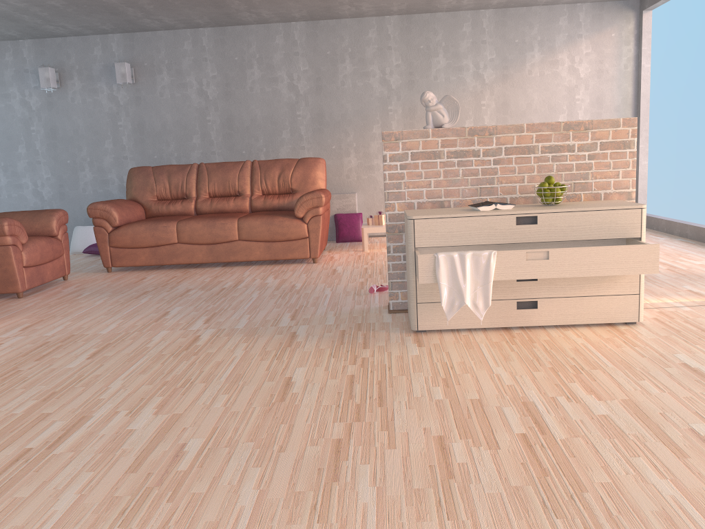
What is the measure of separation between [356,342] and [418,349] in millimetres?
340

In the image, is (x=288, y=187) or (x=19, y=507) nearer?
(x=19, y=507)

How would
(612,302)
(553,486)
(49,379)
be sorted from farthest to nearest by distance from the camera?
1. (612,302)
2. (49,379)
3. (553,486)

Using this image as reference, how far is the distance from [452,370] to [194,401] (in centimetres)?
107

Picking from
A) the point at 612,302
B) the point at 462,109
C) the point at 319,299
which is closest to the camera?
the point at 612,302

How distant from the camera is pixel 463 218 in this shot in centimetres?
305

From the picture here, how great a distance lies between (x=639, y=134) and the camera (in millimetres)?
6809

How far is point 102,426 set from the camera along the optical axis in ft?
7.26

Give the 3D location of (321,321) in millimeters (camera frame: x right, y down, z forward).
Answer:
(-177, 328, 3521)

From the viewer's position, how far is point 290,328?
339 cm

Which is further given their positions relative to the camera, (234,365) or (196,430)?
(234,365)

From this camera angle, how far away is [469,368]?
2.62m

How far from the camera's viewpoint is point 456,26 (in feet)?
22.3

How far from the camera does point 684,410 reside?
2.09m

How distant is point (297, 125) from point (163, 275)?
103 inches

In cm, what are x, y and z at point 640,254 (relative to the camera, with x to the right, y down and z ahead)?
(134, -5, 284)

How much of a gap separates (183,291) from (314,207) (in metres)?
1.45

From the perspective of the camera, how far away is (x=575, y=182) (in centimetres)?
345

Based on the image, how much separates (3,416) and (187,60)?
549cm

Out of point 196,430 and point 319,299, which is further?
point 319,299

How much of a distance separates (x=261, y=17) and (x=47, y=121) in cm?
284

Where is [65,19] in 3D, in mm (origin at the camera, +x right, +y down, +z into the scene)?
(-2919, -2492, 6216)

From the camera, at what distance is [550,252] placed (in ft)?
9.36
